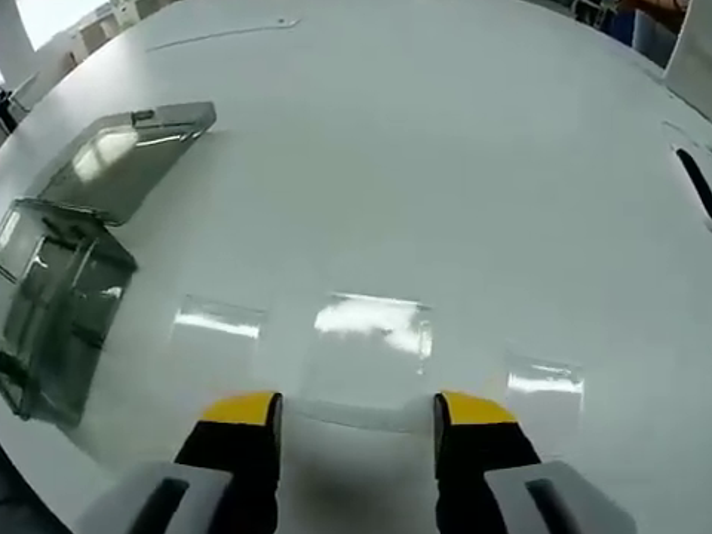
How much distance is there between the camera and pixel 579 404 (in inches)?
4.54

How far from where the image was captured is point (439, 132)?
20.6 cm

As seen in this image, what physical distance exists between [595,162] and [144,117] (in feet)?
1.26

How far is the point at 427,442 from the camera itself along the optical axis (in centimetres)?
11.4

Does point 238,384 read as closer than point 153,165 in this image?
Yes

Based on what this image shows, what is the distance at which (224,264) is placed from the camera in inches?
6.17

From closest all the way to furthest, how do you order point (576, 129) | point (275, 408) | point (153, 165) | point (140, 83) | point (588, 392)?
point (275, 408)
point (588, 392)
point (153, 165)
point (576, 129)
point (140, 83)

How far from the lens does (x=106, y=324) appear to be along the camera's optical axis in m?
0.14

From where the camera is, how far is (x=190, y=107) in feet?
0.63

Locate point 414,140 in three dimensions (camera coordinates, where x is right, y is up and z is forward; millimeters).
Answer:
(41, 87, 201)

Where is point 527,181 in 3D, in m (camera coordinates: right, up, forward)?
(0.115, 0.056, 0.183)

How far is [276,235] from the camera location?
165 mm

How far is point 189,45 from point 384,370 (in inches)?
20.56

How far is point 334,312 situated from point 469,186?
0.11 metres

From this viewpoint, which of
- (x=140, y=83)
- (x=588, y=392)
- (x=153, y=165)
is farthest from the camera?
(x=140, y=83)

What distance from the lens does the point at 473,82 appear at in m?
0.25

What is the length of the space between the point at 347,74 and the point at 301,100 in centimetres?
5.8

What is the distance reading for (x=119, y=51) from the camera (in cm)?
43.1

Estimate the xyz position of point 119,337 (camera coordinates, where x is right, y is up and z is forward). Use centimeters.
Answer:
(-13.1, -4.1, 13.5)

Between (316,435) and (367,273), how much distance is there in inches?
3.12

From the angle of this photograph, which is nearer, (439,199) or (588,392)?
(588,392)

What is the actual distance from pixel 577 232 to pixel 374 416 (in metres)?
0.16

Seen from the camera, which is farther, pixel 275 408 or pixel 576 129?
pixel 576 129
